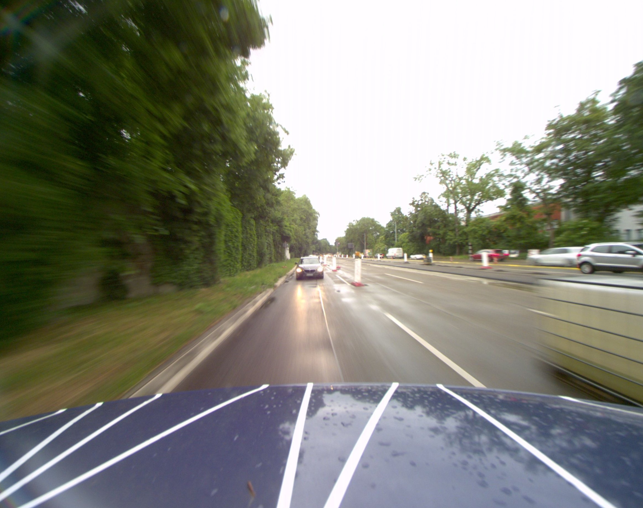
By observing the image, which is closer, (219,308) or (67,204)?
(67,204)

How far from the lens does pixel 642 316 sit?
2.27 metres

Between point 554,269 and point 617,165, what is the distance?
9695 mm

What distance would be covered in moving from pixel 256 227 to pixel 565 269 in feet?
73.4

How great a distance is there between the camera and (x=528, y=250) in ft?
105

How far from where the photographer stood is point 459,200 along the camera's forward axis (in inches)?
1600

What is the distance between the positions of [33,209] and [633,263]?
19.5m

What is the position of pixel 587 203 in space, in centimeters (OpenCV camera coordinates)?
(2443, -464, 2453)

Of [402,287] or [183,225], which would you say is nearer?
[183,225]

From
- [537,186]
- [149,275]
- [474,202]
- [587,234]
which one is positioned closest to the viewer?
[149,275]

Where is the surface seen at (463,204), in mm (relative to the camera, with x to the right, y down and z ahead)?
(22757, -7970, 41979)

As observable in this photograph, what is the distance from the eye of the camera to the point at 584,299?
292cm

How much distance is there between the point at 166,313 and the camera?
20.8 ft

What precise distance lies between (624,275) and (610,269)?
2.01 feet

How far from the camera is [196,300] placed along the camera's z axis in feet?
27.5

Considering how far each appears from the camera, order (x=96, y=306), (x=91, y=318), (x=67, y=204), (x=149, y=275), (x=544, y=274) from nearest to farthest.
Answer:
1. (x=67, y=204)
2. (x=91, y=318)
3. (x=96, y=306)
4. (x=149, y=275)
5. (x=544, y=274)

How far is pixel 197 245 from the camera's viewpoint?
9753 mm

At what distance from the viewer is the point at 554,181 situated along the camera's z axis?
94.1 feet

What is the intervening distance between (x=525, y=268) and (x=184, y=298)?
78.9 feet

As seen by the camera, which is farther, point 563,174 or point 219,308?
point 563,174

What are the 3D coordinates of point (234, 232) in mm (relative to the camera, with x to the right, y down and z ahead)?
(-5441, -1336, 15346)

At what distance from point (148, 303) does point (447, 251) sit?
152 feet

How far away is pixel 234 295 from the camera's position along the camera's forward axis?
9392 mm
